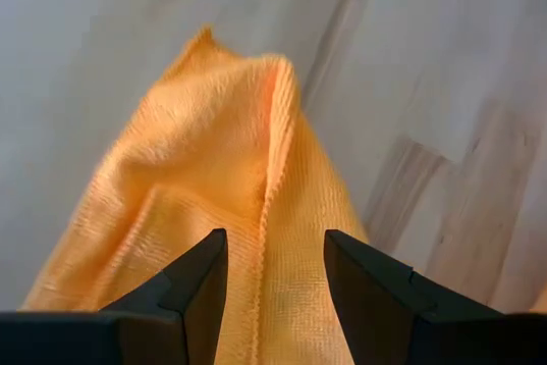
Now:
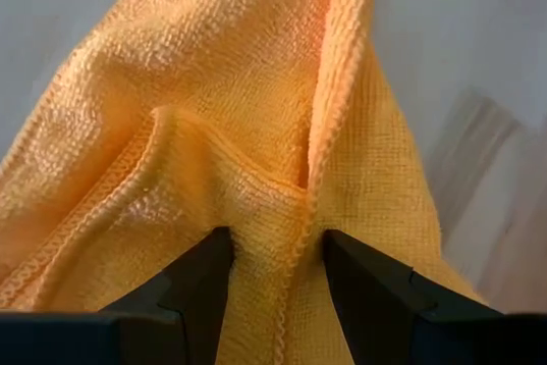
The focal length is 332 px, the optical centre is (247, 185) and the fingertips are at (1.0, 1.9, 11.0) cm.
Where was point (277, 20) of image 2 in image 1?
[239, 120]
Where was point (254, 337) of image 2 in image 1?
[235, 342]
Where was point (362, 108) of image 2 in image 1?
[302, 169]
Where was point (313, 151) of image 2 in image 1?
[266, 201]
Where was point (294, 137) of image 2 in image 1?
[257, 195]
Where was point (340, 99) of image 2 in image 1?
[281, 163]
